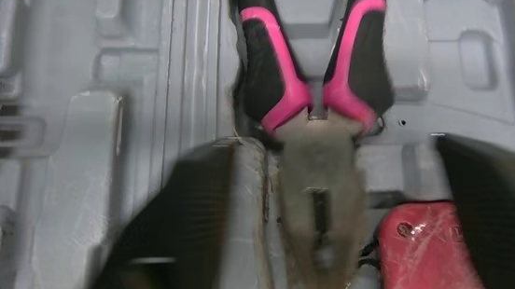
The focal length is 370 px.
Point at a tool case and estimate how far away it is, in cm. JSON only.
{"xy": [121, 45], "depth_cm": 12.9}
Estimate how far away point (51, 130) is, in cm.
12.0
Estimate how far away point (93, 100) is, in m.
0.119
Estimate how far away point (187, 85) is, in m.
0.123
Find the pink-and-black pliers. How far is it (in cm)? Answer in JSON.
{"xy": [322, 189], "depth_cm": 10.2}
